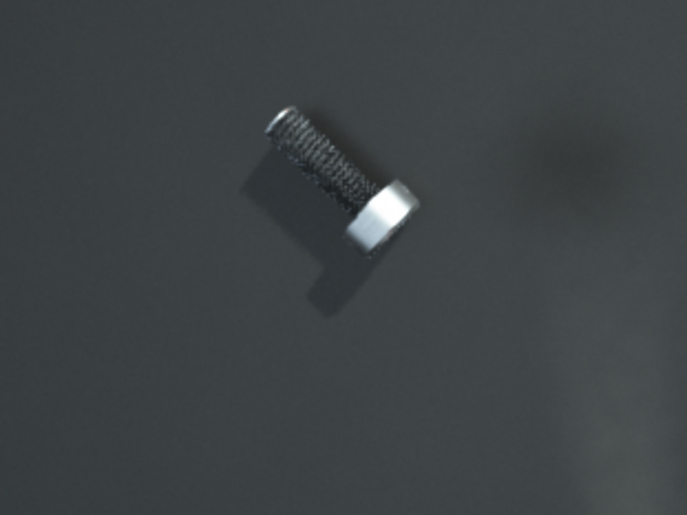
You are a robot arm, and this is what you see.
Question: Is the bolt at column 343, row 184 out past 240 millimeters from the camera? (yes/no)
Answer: yes

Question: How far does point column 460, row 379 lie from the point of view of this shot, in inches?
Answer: About 13.0 inches.

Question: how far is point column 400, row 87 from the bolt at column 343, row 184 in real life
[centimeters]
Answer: It's about 4.5 centimeters.

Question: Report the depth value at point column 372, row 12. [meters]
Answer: Estimated at 0.307 meters.

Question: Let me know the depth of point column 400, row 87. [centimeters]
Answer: Close to 31.0 centimeters.

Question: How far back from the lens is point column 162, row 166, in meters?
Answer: It's about 0.343 meters away.

